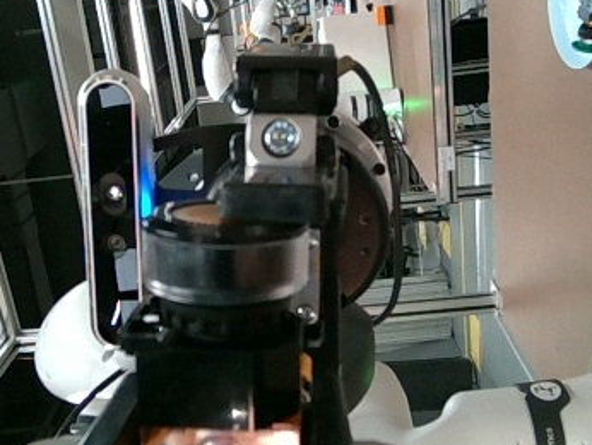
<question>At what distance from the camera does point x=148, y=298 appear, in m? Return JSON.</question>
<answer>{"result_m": 0.147}</answer>
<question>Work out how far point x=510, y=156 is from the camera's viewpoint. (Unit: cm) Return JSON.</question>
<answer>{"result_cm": 133.8}</answer>
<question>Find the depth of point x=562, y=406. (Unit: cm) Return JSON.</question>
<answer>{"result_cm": 84.8}</answer>
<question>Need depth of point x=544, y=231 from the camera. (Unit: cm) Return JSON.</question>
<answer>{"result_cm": 119.4}</answer>
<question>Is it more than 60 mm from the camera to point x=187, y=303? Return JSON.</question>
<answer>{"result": true}</answer>
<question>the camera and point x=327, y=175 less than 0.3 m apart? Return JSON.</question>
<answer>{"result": true}</answer>
